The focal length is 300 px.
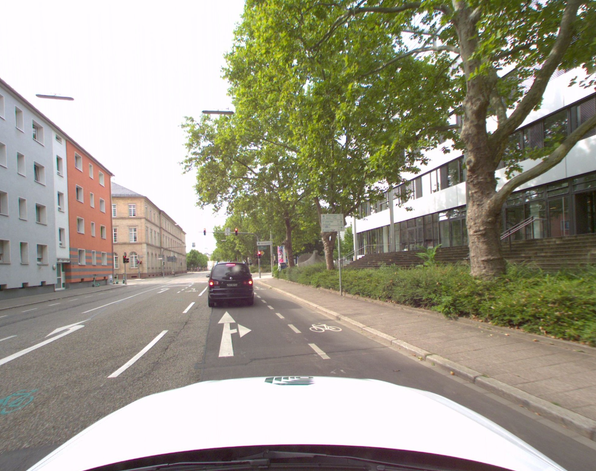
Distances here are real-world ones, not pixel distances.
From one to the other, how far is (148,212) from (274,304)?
49115 mm

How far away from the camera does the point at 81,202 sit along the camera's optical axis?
26.2 meters

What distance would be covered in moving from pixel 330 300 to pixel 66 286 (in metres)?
23.0

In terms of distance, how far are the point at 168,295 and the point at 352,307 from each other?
1099cm

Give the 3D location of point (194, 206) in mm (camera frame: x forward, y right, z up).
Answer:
(25962, -9153, 2405)

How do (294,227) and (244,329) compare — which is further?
(294,227)

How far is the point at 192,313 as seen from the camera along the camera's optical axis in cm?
967

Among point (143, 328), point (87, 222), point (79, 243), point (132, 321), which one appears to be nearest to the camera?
point (143, 328)

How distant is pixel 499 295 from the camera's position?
6.08 meters

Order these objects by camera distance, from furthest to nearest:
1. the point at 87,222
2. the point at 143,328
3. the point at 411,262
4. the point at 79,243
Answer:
1. the point at 87,222
2. the point at 79,243
3. the point at 411,262
4. the point at 143,328

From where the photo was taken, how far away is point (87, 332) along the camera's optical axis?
680cm

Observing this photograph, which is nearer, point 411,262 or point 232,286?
point 232,286

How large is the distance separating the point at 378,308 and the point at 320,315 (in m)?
1.79

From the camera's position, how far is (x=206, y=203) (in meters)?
25.4

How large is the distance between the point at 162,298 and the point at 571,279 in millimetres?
14957

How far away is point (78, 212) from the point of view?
83.5 feet

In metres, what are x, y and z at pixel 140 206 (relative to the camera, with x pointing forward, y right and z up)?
(49.15, -26.32, 4.76)

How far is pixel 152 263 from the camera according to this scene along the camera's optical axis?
170 ft

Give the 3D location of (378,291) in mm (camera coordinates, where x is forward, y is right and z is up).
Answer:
(10335, 2759, -1938)

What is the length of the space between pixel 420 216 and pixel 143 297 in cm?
2447

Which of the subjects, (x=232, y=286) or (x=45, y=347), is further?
(x=232, y=286)

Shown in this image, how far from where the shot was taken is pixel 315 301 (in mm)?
11435

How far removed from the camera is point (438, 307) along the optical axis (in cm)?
703
